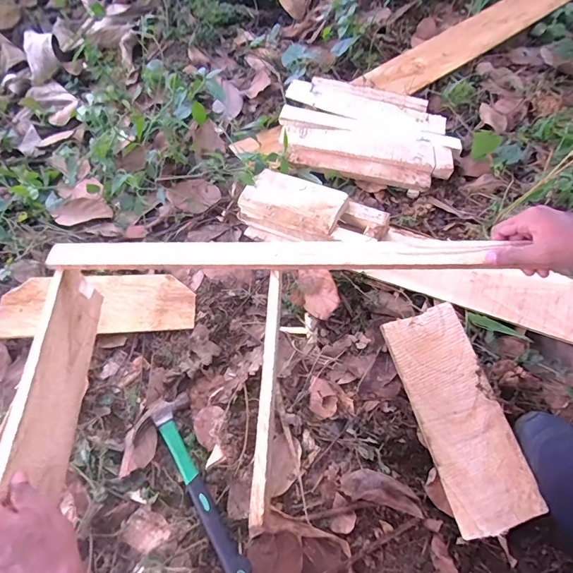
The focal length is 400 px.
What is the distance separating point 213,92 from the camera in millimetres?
759

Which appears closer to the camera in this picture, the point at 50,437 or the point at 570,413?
the point at 50,437

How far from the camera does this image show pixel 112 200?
85.0 cm

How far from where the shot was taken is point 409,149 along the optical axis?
796mm

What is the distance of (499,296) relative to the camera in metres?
0.661

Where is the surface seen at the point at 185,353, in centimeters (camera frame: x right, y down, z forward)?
(-16.7, 11.0, 65.1)

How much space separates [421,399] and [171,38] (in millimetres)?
1143

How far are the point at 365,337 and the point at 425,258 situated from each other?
0.221m

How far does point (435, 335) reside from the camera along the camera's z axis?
2.053 feet

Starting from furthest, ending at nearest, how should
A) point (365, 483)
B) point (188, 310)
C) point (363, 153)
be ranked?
point (363, 153)
point (188, 310)
point (365, 483)

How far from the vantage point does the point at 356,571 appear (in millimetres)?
517

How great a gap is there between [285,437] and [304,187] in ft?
1.385

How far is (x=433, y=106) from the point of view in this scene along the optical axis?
0.886 metres

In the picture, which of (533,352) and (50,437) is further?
(533,352)

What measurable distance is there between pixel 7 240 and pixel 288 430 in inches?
23.53

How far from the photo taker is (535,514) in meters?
0.521

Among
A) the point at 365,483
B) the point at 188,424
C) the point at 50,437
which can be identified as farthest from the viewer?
the point at 188,424

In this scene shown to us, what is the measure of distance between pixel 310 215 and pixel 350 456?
0.394m

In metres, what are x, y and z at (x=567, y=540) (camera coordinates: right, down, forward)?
(0.371, 0.334, 0.521)

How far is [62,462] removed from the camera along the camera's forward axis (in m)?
0.500

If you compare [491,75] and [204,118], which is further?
[491,75]

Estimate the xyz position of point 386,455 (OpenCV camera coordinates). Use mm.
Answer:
(146, 247, 578)

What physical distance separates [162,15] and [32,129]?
0.519m
